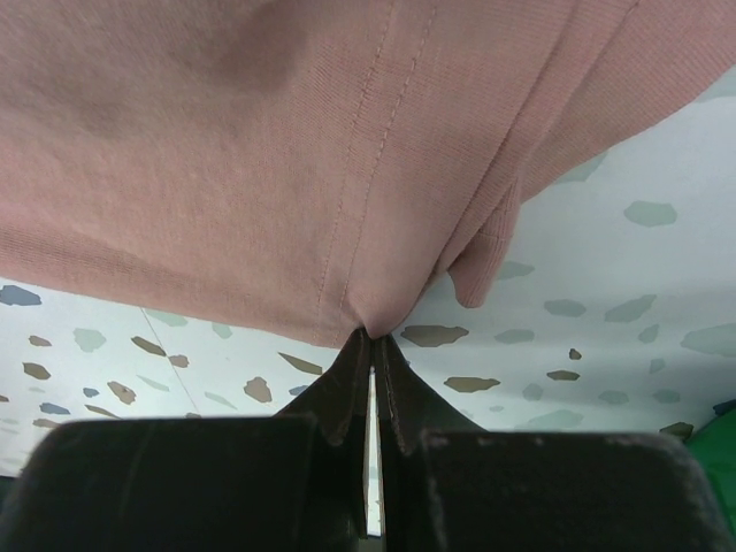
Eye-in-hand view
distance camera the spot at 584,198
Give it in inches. about 4.0 in
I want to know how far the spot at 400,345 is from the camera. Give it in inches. about 6.0 in
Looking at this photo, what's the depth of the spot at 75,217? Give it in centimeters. about 12.0 cm
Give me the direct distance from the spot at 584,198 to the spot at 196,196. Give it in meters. about 0.093 m
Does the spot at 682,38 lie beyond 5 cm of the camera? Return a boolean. true
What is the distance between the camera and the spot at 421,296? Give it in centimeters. about 12.9 cm
